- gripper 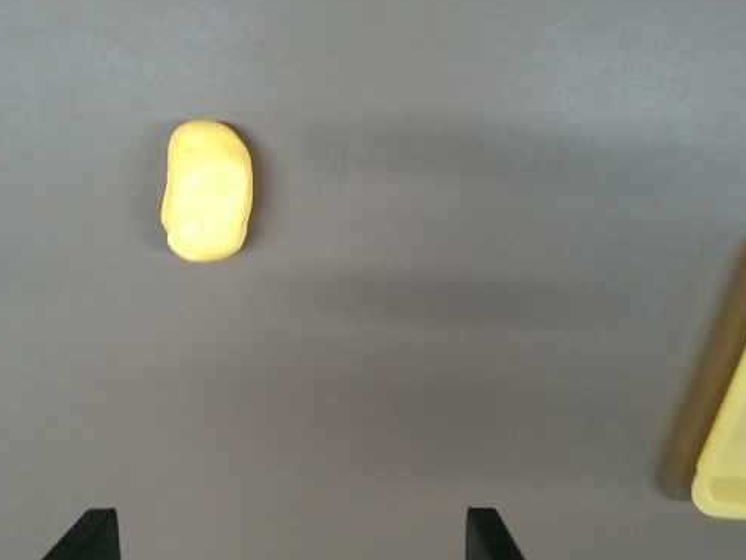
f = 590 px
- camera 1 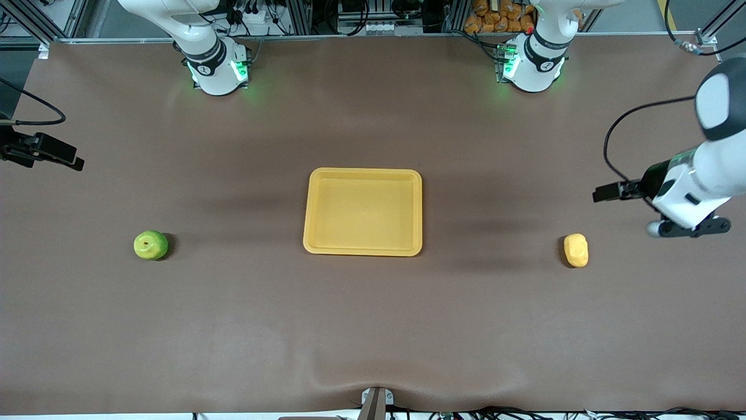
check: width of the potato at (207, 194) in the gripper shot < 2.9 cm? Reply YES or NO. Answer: NO
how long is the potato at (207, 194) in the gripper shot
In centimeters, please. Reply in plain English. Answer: In the real world, the longest dimension of the potato at (207, 194) in the gripper shot is about 8.9 cm.
